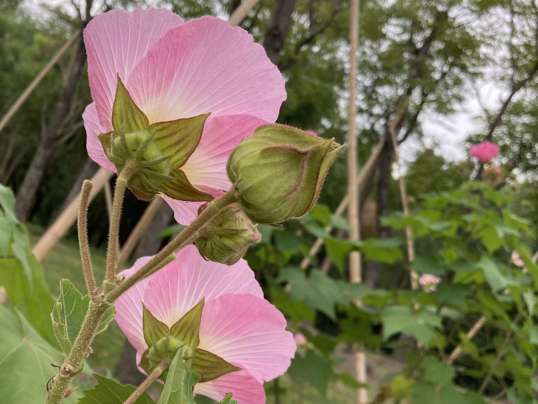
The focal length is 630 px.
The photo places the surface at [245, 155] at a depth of 27.5 cm.
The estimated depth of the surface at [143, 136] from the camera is 29.8 cm.
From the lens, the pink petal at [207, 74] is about 30.0 cm away.
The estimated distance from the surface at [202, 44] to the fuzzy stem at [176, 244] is 9.4 cm.
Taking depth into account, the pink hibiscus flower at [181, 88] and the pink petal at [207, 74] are 1.5 cm apart.
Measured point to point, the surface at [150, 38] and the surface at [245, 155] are 8.2 cm apart.
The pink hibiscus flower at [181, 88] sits 30.4 cm from the camera.
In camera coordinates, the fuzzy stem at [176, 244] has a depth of 27.9 cm.
